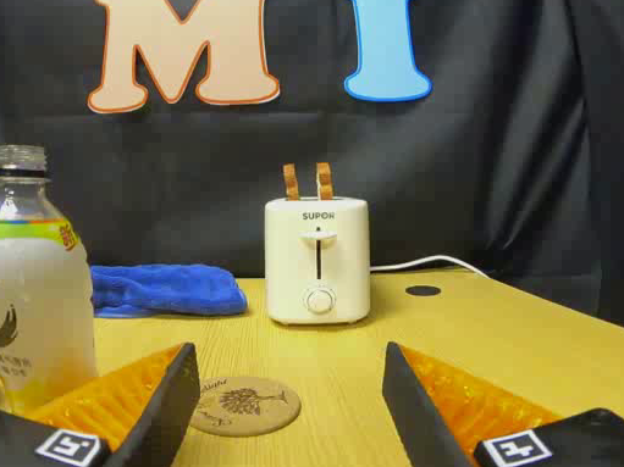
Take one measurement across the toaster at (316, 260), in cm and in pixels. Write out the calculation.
Physical size ~ 12.7 cm
Edge pixels: (265, 260), (369, 260)
Size in pixels = 369 - 265 = 104 px
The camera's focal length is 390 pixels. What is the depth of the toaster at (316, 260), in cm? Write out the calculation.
Depth = focal length * physical size / size in pixels = 390 * 12.7 / 104 = 47.6 cm
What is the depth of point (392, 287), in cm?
63.9
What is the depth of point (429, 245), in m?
0.752
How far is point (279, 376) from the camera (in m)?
0.327
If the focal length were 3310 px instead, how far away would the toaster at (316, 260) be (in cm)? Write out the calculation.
Depth = focal length * physical size / size in pixels = 3310 * 12.7 / 104 = 404.2 cm
